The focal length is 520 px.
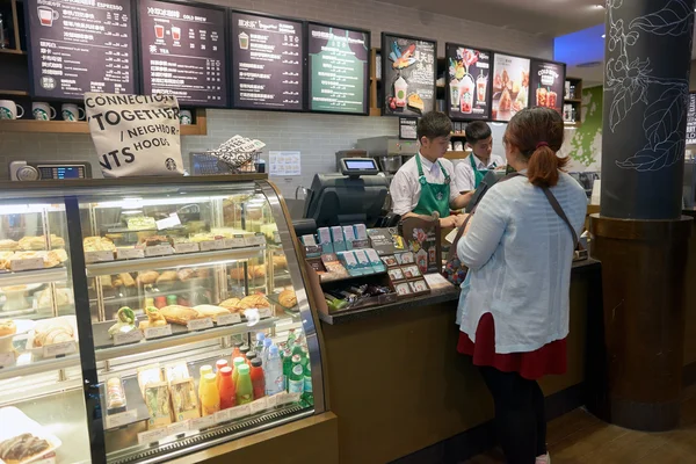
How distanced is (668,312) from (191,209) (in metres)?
2.59

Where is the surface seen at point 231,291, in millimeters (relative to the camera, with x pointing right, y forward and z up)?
(-538, 2416, -276)

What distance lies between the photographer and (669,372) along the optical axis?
2.94 metres

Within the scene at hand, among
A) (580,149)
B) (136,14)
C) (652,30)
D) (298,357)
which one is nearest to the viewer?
(298,357)

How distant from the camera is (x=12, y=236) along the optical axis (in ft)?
6.67

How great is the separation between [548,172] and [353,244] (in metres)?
0.86

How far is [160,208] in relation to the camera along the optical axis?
2.26 m

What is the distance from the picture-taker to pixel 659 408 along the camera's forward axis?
9.68 ft

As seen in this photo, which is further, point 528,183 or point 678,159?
point 678,159

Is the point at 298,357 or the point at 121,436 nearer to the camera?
the point at 121,436

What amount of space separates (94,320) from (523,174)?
1.78m

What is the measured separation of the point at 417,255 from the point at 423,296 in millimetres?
234

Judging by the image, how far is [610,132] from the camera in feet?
9.64

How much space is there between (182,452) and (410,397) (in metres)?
1.04

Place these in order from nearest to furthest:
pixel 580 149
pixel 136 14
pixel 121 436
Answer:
pixel 121 436 < pixel 136 14 < pixel 580 149

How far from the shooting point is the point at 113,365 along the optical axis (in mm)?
2143

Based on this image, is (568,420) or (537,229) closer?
(537,229)

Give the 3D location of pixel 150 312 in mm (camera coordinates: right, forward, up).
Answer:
(-775, 2053, -316)

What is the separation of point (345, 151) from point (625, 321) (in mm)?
3408

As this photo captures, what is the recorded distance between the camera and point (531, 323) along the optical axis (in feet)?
6.94

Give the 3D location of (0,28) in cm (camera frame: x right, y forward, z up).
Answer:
(-248, 373, 145)

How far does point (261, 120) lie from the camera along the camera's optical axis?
17.3 feet

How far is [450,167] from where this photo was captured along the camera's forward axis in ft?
11.5
